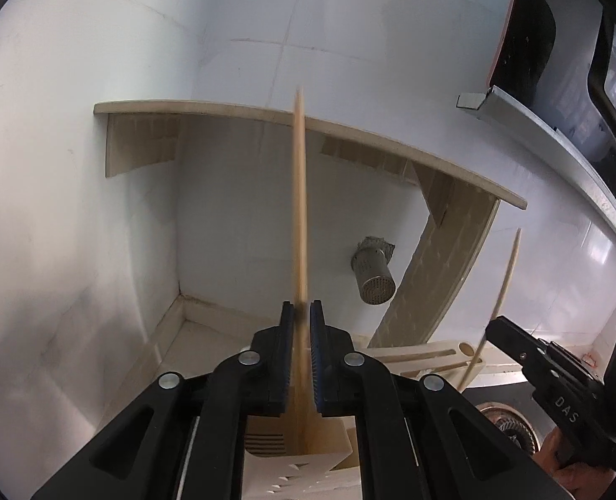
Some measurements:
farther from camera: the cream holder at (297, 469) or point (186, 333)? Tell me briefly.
Point (186, 333) sits farther back.
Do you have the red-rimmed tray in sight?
No.
